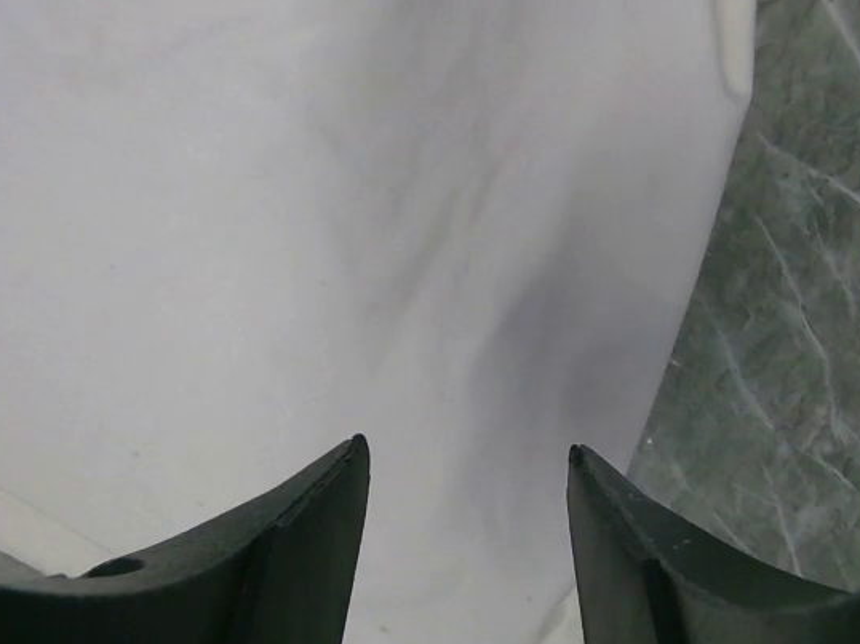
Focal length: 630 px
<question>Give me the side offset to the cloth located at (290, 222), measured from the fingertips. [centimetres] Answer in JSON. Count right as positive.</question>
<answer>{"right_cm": -6.7}</answer>
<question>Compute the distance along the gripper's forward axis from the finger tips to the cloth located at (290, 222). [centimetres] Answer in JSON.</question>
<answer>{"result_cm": 10.2}</answer>
